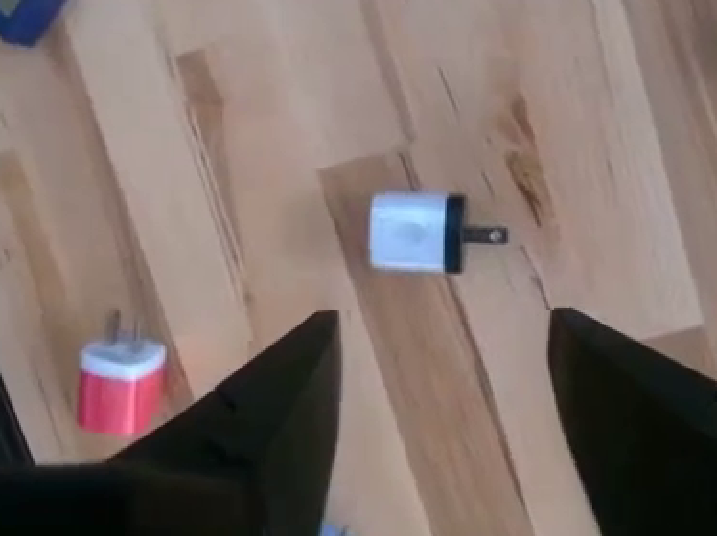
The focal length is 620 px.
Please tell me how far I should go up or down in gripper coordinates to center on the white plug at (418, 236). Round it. Down: 1 inch.
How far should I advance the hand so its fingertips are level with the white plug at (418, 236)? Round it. Approx. 4 inches.
